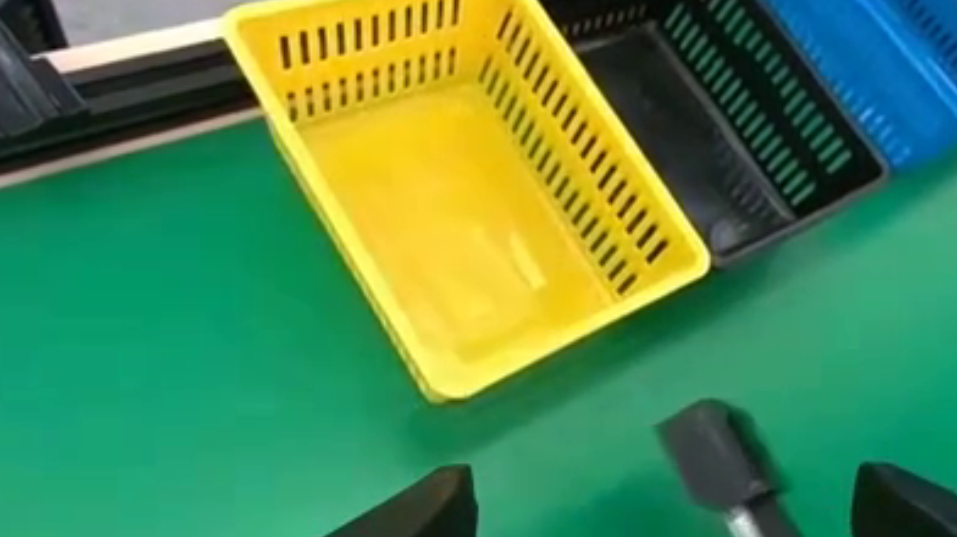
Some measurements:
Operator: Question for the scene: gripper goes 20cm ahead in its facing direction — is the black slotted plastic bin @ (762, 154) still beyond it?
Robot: yes
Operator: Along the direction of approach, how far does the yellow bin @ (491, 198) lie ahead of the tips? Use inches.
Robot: 9.0in
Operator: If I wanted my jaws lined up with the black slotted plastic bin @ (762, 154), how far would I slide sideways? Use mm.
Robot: right by 69mm
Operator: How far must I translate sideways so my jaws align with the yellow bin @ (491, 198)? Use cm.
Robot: left by 5.2cm
